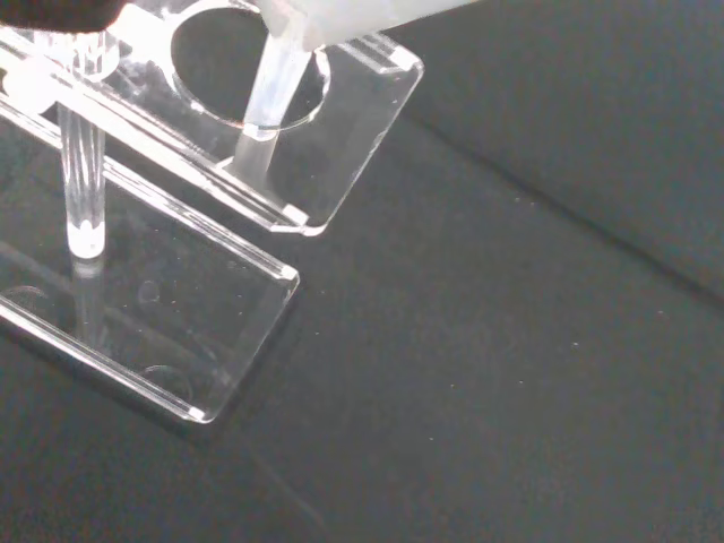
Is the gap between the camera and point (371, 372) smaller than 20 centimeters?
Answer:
no
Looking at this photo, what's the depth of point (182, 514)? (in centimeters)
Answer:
around 31.5 centimeters
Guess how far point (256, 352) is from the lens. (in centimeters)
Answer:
around 35.7 centimeters
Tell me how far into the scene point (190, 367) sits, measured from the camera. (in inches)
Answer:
around 13.5 inches
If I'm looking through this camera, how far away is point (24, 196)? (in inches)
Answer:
around 13.8 inches
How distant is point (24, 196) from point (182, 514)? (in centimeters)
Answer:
around 17.6 centimeters
